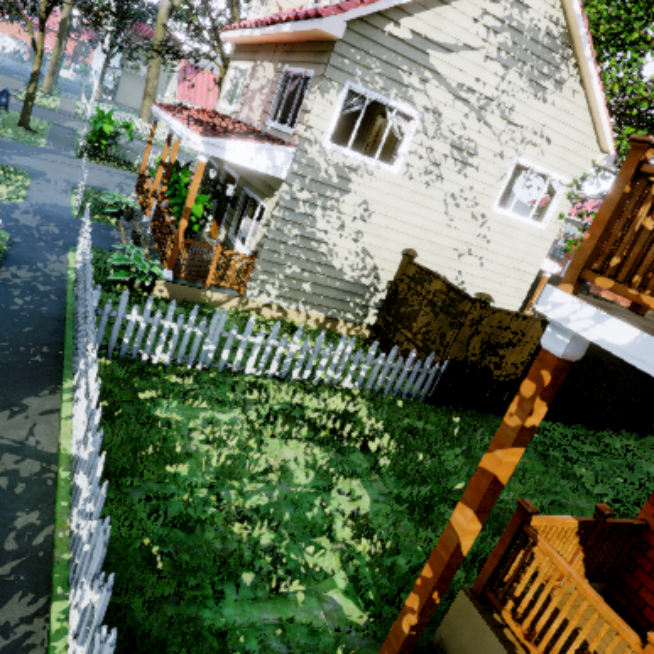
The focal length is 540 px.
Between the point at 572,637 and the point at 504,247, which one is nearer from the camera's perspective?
the point at 572,637

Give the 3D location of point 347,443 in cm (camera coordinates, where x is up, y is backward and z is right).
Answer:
(-177, -856, 28)

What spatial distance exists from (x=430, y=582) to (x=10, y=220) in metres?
12.4

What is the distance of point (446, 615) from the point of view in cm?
555

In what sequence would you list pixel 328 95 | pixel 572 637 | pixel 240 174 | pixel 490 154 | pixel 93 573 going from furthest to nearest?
pixel 240 174 → pixel 490 154 → pixel 328 95 → pixel 572 637 → pixel 93 573

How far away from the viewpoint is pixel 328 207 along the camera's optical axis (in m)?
12.0

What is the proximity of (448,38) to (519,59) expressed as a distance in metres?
2.00

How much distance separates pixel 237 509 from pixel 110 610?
1.89m

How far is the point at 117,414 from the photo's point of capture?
710cm

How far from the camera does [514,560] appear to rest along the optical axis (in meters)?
5.42

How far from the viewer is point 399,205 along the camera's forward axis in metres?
12.7

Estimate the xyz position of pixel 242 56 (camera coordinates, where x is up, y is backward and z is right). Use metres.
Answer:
(8.32, -15.91, -2.61)

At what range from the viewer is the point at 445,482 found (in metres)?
8.69

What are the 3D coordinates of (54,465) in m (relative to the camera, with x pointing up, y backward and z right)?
(-1.53, -5.93, -3.04)

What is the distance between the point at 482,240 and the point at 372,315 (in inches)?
136

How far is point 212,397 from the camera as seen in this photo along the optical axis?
27.4 ft

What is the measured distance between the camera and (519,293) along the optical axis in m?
15.5

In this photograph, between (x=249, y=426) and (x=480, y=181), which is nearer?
(x=249, y=426)

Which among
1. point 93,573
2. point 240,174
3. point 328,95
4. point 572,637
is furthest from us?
point 240,174

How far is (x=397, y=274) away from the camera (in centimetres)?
1326

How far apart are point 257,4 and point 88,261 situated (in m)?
11.6

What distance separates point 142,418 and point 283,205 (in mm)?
6029
